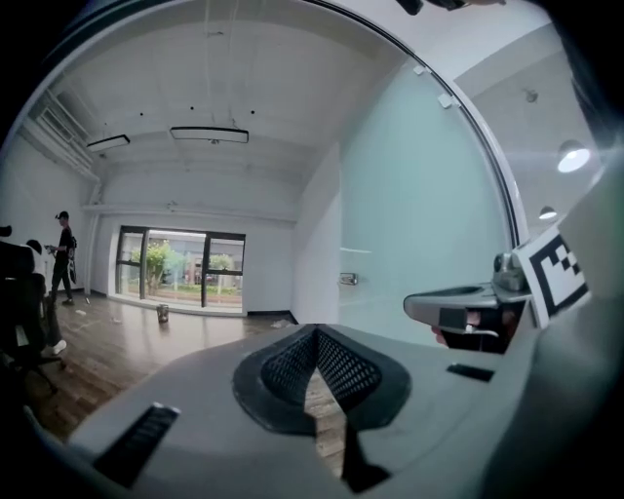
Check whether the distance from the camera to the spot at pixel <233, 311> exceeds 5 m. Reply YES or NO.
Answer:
NO
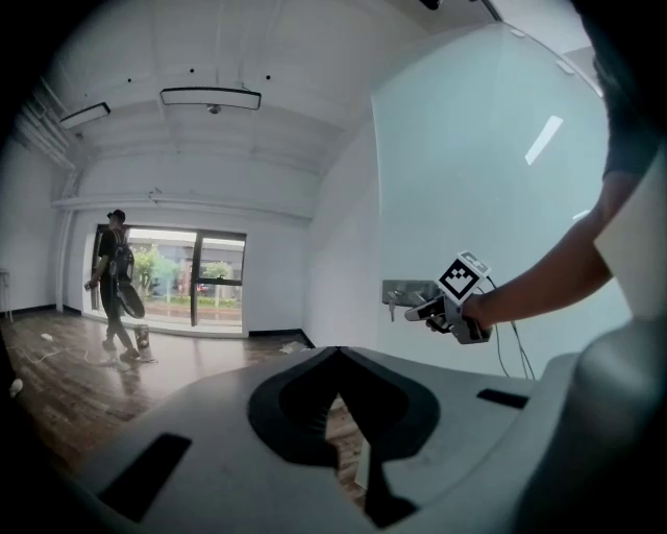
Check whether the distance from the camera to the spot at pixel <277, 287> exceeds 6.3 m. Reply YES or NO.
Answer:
NO
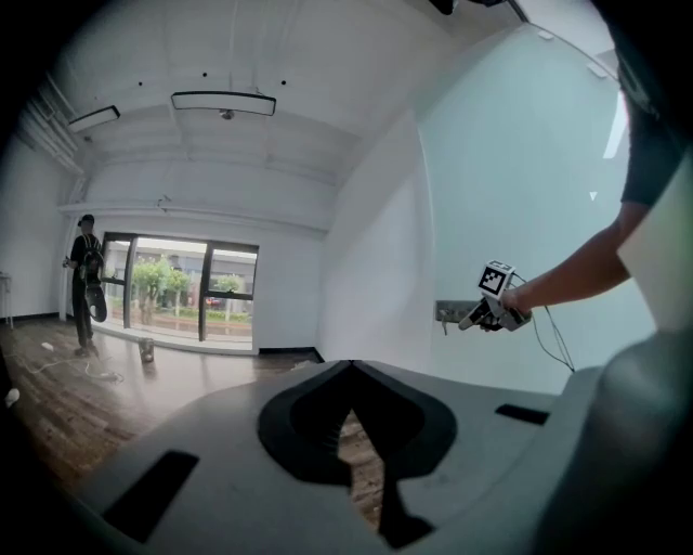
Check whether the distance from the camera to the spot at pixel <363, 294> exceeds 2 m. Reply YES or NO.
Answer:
NO
